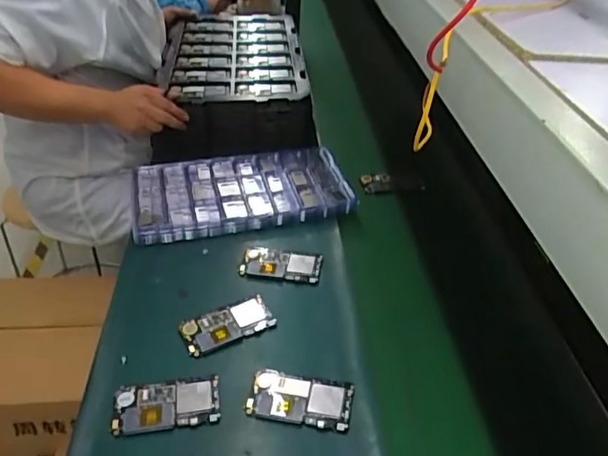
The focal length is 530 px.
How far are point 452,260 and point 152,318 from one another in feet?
1.406

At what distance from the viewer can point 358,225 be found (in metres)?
0.844

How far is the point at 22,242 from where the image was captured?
4.634 ft

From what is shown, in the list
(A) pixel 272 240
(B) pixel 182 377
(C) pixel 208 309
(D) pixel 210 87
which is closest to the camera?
(B) pixel 182 377

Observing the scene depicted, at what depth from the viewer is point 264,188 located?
86.6 centimetres

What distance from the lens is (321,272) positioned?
2.549ft

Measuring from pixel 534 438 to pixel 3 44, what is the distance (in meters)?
0.863

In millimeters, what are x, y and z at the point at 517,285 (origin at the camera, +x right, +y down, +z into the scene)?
(277, 75, 691)

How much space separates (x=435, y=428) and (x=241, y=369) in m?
0.240

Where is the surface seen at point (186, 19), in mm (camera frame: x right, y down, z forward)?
(-218, -388, 992)

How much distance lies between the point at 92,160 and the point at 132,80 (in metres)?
0.229

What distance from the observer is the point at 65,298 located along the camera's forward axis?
1098mm

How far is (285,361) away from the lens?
0.667m

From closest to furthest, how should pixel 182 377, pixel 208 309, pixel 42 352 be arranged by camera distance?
pixel 182 377 < pixel 208 309 < pixel 42 352

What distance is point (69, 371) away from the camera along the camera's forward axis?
1013 mm

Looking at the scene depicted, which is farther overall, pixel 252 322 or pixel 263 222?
pixel 263 222

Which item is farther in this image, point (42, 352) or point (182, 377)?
point (42, 352)

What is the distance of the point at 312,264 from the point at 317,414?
232 mm

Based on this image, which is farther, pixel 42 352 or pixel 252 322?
pixel 42 352

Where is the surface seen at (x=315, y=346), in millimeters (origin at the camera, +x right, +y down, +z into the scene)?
(14, 153, 687)

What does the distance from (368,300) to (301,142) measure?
1.124 ft

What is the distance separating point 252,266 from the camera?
776mm

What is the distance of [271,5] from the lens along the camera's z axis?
110.3 cm
